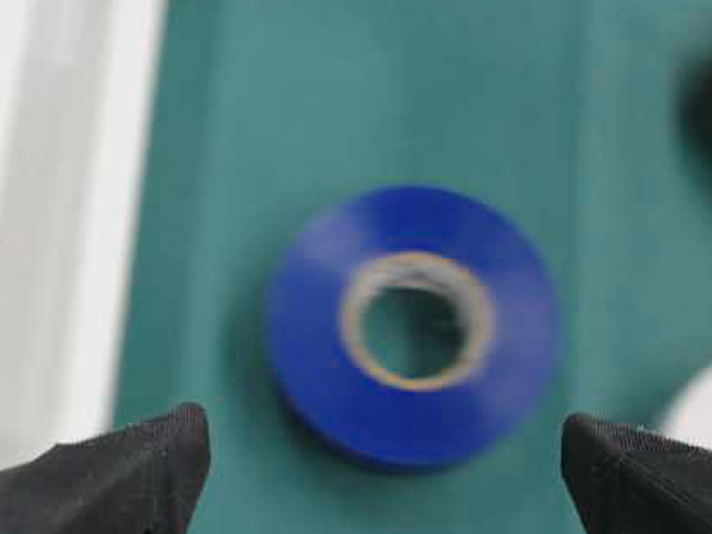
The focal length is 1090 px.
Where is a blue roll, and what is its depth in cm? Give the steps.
Pixel: (433, 240)
Edges: (267, 327), (558, 327)
Apparent span = 558 − 267 = 291 px
Physical span ≈ 7.4 cm
Distance = focal length × physical span ÷ apparent span = 1090 × 7.4 ÷ 291 = 27.7 cm
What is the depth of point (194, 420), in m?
0.160
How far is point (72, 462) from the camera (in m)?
0.133
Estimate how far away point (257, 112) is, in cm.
30.4
